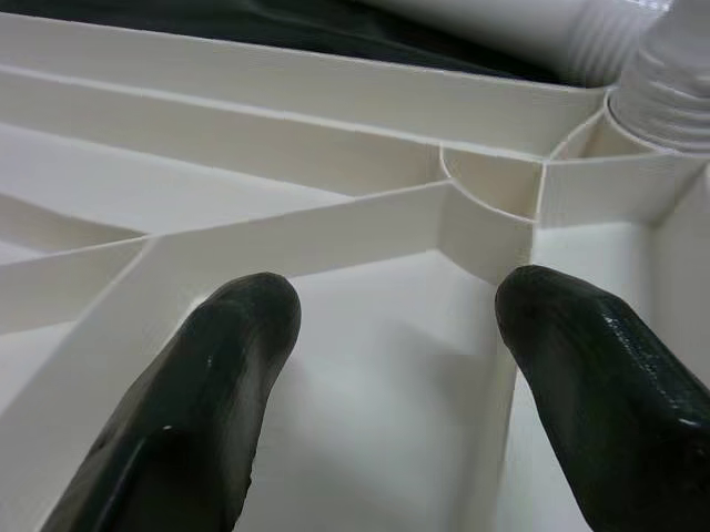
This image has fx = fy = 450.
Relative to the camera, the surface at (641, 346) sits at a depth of 2.5 inches.
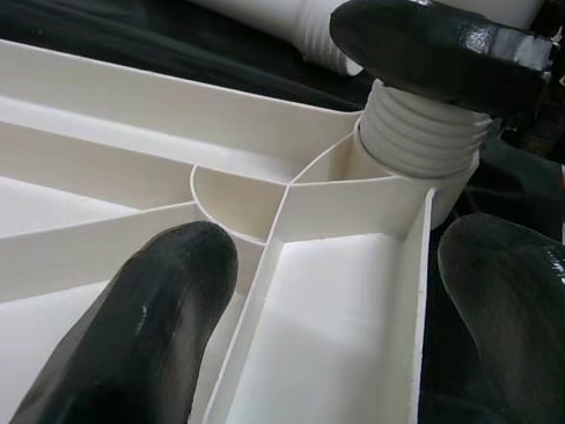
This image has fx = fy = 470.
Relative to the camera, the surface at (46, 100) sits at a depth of 8.9 inches.
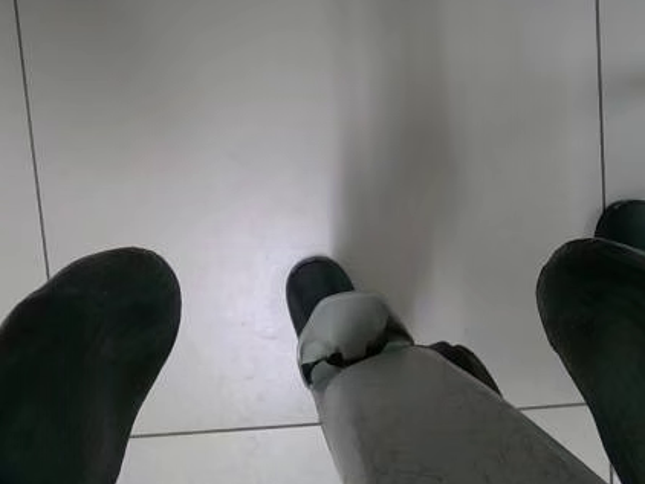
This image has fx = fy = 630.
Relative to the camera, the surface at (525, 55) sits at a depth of 24.0 inches.
